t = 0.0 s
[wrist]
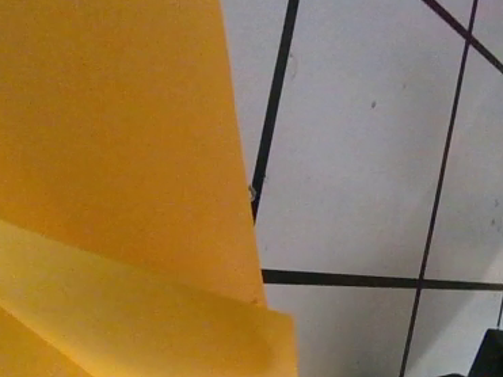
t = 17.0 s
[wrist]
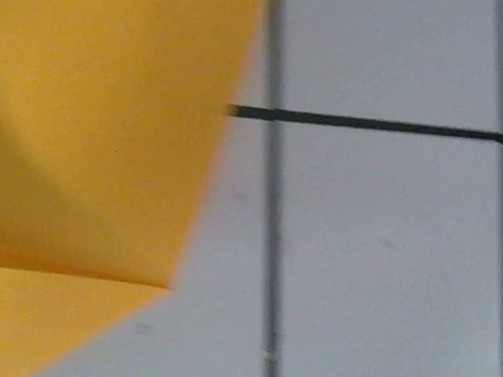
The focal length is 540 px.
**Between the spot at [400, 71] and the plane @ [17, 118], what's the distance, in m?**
0.131

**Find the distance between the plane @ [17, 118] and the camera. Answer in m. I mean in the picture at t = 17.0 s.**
0.157

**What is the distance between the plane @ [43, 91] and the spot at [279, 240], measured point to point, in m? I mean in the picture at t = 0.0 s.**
0.071

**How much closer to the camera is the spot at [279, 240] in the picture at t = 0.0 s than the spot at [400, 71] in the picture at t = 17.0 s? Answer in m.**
0.052

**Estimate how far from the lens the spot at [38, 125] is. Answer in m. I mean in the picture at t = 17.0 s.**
0.158

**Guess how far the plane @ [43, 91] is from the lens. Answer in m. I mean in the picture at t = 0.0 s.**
0.104

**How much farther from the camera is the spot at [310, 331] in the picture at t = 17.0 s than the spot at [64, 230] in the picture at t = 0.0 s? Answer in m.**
0.072

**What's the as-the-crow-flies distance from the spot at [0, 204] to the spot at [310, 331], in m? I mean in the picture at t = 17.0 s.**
0.103

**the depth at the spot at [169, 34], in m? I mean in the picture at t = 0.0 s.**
0.119

